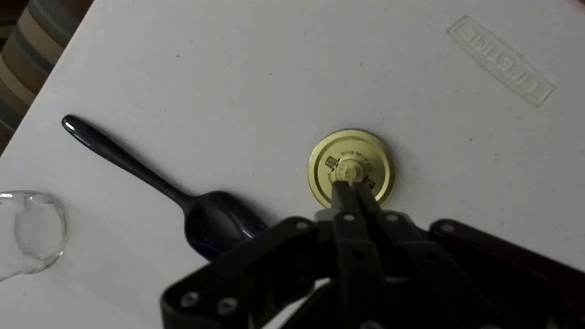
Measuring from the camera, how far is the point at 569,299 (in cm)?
8.9

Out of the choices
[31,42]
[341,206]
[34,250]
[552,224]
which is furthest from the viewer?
[31,42]

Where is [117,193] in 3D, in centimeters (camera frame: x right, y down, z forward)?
(-17.3, 2.7, 33.0)

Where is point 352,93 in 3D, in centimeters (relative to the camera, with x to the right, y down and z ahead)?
(4.5, -5.6, 25.7)

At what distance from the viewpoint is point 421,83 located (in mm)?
243

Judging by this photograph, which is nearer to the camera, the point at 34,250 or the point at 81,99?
the point at 81,99

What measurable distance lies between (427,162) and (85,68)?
0.327m

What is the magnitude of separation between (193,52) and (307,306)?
264mm

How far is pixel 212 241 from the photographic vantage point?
0.972ft

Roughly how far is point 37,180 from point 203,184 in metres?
0.202

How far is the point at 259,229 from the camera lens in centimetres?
28.1

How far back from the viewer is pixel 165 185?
30.9 cm

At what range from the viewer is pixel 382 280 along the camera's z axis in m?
0.087

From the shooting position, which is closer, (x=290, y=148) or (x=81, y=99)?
(x=290, y=148)

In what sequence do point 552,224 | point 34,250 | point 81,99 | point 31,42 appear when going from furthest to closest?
point 31,42, point 34,250, point 81,99, point 552,224

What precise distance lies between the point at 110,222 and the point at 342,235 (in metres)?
0.300

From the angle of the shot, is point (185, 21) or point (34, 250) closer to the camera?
point (185, 21)

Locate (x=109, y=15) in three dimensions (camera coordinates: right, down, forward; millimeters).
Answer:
(-172, -142, 316)

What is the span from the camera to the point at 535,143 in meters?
0.226

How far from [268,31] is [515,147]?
0.202m

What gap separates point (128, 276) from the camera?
1.098ft

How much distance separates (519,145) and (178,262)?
29.6 cm

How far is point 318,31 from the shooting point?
26.0 centimetres
